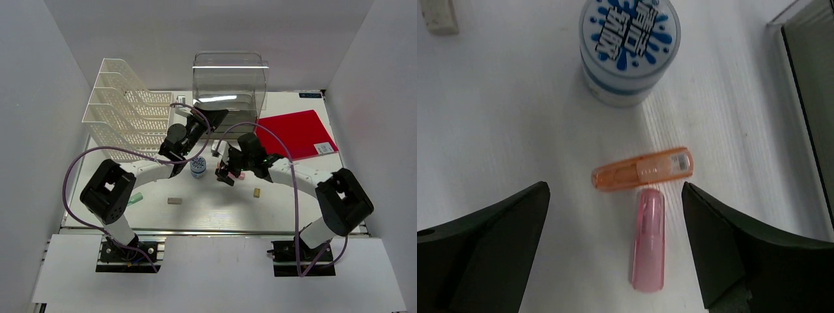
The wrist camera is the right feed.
Operator: How far must the jaws travel forward to reach the level of the orange tube near x=642, y=169, in centimetres?
Robot: about 4.7 centimetres
Operator: Could you work out how far sideways the hand needs to shift to line up with the orange tube near x=642, y=169, in centimetres?
Robot: right: 2.0 centimetres
